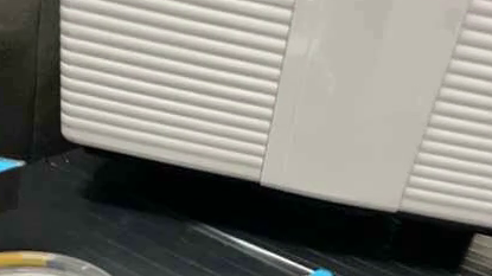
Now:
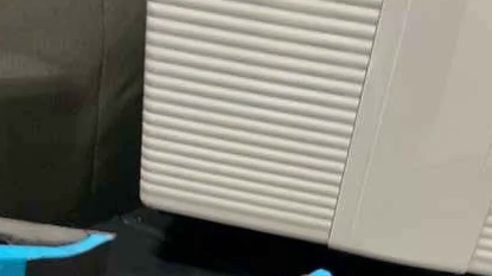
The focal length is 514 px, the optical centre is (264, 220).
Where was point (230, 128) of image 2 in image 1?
[152, 50]
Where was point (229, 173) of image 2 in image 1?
[153, 101]
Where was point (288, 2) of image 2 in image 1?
out of view
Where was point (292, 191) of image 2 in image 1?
[220, 121]
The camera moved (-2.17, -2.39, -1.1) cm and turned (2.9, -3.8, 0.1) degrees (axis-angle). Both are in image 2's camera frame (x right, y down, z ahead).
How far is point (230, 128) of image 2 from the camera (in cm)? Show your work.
Same point in image 1: (152, 50)
Lens distortion: small
With the camera's turn undone = (152, 50) rotated by (-2.9, 3.8, -0.1) degrees = (188, 80)
Shift in y = 80 - 128 = -48 px
Pixels from centre = 80 - 220 = -140 px
Depth = (focal length * move down - pixels from centre * move ahead) / shift = (514 * (-2.39) - (-140) * (-1.1)) / (-48) = (-1228.46 - 154) / (-48) = -1382.46 / (-48) = 28.8 cm
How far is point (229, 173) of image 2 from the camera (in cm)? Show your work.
Same point in image 1: (153, 101)
Lens distortion: small
With the camera's turn undone = (153, 101) rotated by (-2.9, 3.8, -0.1) degrees = (189, 130)
Shift in y = 130 - 173 = -43 px
Pixels from centre = 130 - 220 = -90 px
Depth = (focal length * move down - pixels from centre * move ahead) / shift = (514 * (-2.39) - (-90) * (-1.1)) / (-43) = (-1228.46 - 99) / (-43) = -1327.46 / (-43) = 30.9 cm
